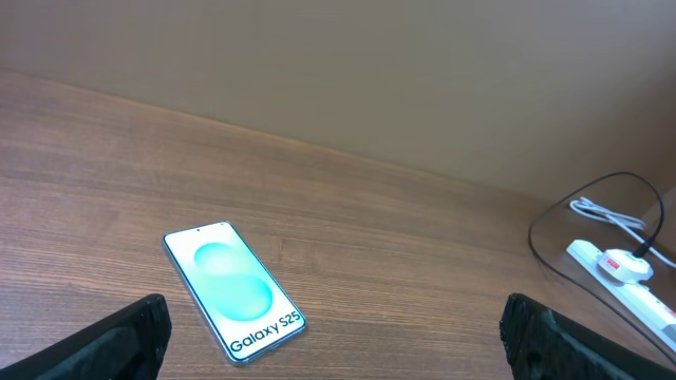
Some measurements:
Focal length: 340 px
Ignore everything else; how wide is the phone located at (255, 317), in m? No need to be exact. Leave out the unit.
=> 0.07
